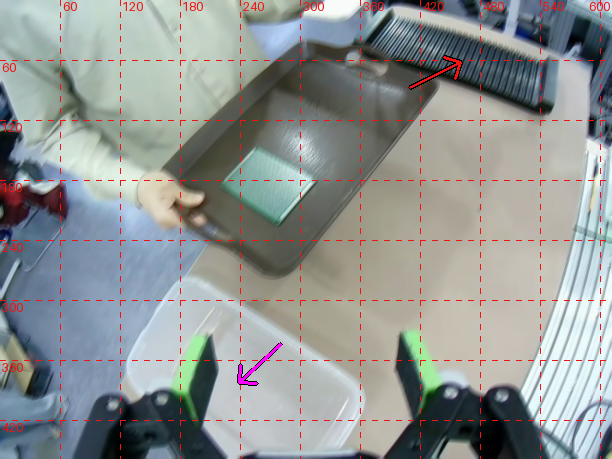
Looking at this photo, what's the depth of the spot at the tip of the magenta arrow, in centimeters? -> 51.7 cm
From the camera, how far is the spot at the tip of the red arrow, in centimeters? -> 65.7 cm
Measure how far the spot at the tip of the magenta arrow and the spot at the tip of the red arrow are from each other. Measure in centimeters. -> 78.4 cm
